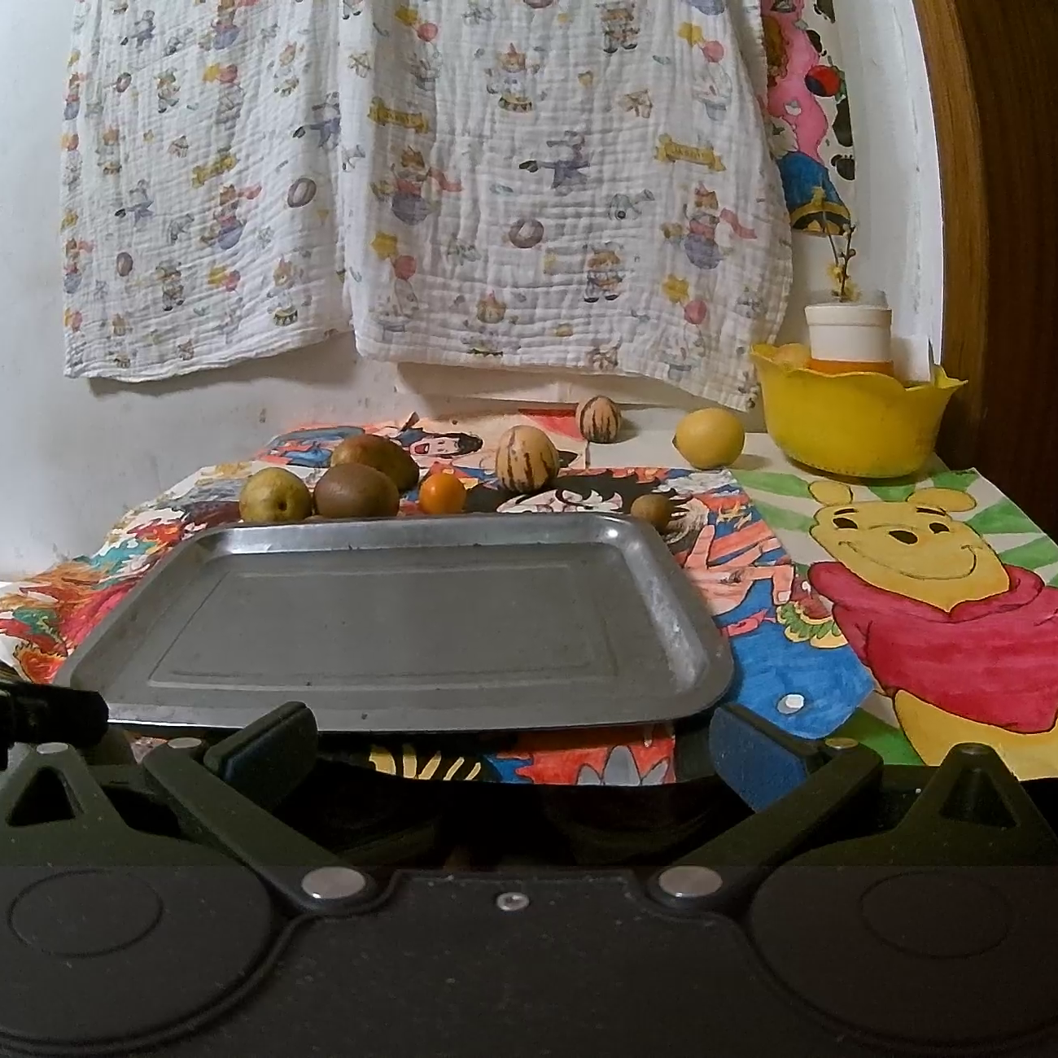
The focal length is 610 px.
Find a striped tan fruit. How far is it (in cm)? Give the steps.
Pixel: (526, 453)
Endpoints: (527, 426), (527, 493)
Size in the image = 493 - 426 = 67 px
Real size: about 5.4 cm
Distance = focal length * real size / size in the image = 610 * 5.4 / 67 = 49.2 cm
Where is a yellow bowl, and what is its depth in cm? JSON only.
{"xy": [856, 424], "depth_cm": 44.1}
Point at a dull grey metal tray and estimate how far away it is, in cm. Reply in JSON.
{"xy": [467, 622], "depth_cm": 30.4}
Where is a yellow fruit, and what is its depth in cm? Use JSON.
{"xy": [711, 435], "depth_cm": 50.7}
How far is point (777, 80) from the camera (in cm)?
45.8
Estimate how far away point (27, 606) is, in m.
0.308
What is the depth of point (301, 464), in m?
0.596
